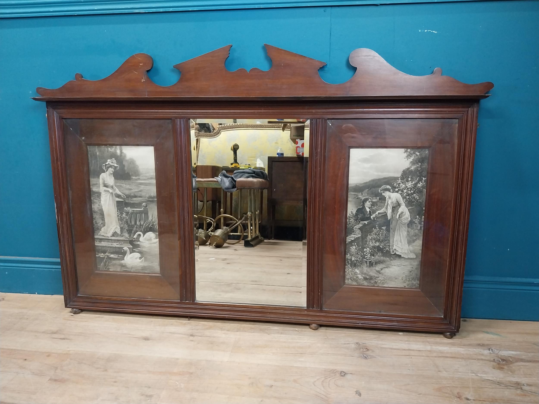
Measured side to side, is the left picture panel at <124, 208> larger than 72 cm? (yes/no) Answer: No.
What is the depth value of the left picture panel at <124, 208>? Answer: I'd estimate 113.9 cm.
